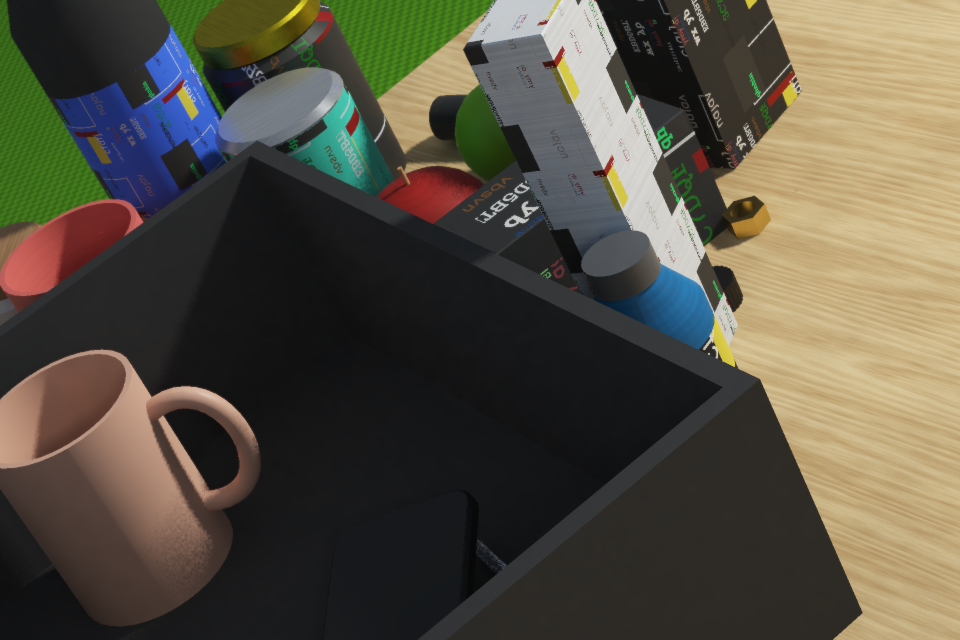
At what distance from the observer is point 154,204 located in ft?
3.963

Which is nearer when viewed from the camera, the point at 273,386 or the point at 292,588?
the point at 292,588

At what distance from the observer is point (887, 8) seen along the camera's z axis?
121.1 cm

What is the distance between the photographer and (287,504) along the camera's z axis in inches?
41.97

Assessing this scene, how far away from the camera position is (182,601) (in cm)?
103.7

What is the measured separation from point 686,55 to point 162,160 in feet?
0.948

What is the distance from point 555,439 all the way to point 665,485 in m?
0.214

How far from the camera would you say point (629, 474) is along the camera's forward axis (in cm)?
78.1

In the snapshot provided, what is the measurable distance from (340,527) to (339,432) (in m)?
0.075

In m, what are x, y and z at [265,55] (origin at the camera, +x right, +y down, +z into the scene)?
(-0.116, -0.142, 1.205)

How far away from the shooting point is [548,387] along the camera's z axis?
3.140 feet

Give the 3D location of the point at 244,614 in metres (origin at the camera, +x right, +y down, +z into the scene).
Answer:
(-0.106, 0.133, 1.011)

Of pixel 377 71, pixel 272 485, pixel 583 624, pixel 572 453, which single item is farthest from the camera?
pixel 377 71

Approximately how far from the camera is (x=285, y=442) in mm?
1109

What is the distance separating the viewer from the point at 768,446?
805 mm

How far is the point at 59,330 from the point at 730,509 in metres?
0.404

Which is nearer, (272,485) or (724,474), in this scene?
(724,474)

